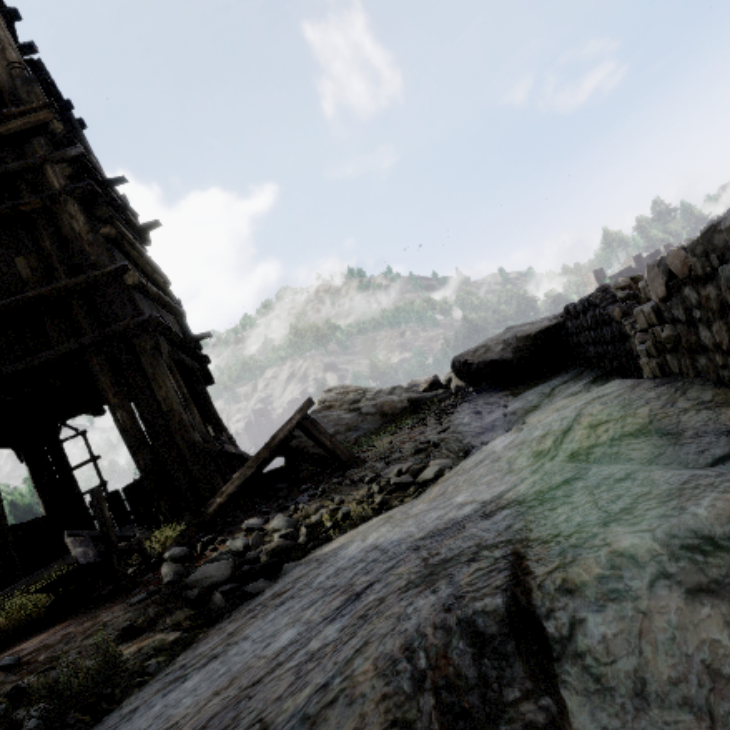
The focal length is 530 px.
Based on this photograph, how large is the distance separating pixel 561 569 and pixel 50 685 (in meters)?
2.38

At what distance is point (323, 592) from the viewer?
2176 millimetres

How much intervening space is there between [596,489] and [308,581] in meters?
1.53

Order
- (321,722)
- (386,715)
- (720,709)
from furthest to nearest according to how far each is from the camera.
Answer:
(321,722) > (386,715) > (720,709)

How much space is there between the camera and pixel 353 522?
13.0 feet

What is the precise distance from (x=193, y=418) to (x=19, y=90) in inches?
217

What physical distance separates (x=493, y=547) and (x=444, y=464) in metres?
3.18

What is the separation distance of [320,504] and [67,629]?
1.85 metres

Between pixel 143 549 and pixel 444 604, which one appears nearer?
pixel 444 604

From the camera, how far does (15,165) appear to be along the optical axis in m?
8.35

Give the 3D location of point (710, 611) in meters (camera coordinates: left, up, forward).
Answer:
(-0.65, -0.46, 0.91)

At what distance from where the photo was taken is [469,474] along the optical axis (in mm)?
3479

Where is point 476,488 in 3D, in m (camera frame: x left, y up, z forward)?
(-0.65, -0.72, 2.97)

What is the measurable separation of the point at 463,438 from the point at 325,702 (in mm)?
4583

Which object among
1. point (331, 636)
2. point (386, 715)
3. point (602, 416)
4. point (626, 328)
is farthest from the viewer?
point (626, 328)

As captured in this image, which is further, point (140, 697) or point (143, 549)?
point (143, 549)

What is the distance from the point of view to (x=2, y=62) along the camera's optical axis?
8950mm

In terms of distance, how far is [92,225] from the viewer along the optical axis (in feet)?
28.3

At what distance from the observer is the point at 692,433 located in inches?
82.7

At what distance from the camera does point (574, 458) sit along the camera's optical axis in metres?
2.60

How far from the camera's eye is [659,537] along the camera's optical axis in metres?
1.13

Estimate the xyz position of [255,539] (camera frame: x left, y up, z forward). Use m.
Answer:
(0.76, -1.26, 3.87)

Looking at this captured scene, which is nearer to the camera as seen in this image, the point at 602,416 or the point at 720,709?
the point at 720,709
